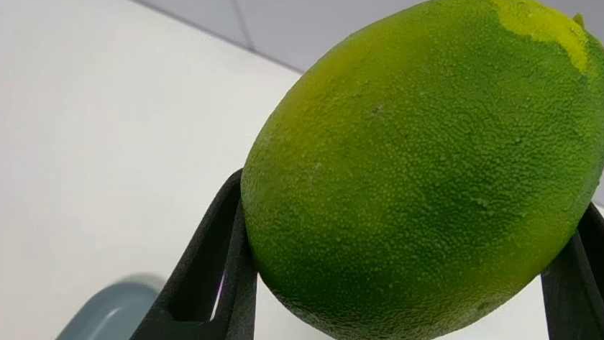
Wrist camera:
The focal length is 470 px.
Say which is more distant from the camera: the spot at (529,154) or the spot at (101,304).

The spot at (101,304)

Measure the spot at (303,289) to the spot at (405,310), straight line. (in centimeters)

Roughly 1.9 cm

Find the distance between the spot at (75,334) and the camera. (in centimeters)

Roughly 40.5 cm

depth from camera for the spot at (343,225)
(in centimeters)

Roughly 7.8 cm

